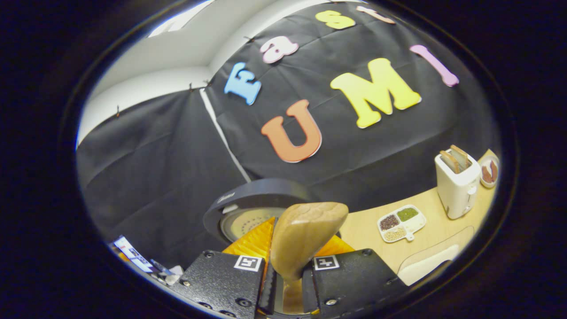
Q: Compared with the point at (333,192), is the point at (241,107) closer to the camera? True or false?
A: False
Q: Depth reading at the point at (386,200)?
A: 0.546m, roughly.
Q: the camera and the point at (278,69) less than 0.3m apart? True or false?
A: False
Q: Work out how far the point at (386,200) is from the point at (388,175).
A: I'd say 0.144m.
Q: How far is the point at (329,119) from where the picture was taken?
A: 0.609m from the camera.
Q: I want to know how far the point at (319,161) is from the camera.
A: Approximately 0.677m.
Q: the depth at the point at (388,175)?
A: Estimated at 0.522m.
